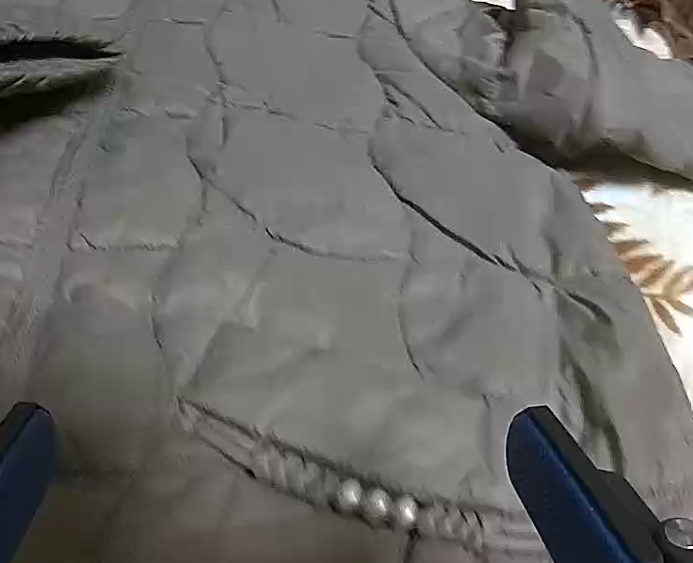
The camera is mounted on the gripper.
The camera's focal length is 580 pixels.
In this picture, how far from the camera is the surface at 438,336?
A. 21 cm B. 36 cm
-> A.
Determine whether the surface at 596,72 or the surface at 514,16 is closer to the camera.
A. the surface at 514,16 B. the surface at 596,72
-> B.
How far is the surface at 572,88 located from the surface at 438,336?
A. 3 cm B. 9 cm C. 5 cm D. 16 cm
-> D.
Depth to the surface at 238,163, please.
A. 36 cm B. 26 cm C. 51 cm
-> B.
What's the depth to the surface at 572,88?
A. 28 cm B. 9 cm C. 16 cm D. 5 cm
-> A.
